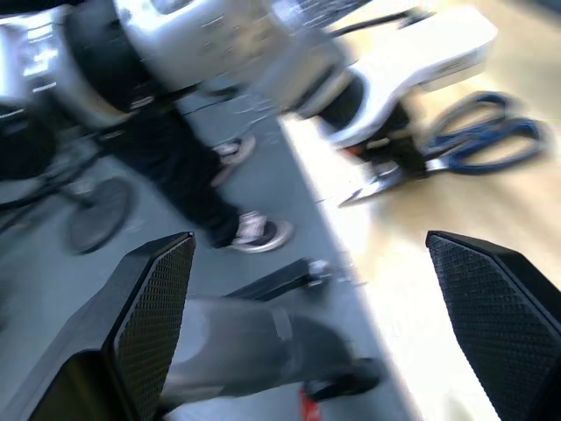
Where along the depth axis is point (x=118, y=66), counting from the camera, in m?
0.174 m
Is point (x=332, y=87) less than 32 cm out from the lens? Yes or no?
yes
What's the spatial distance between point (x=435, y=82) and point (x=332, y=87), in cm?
6.7 cm
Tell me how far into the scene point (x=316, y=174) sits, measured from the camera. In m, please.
0.357 m
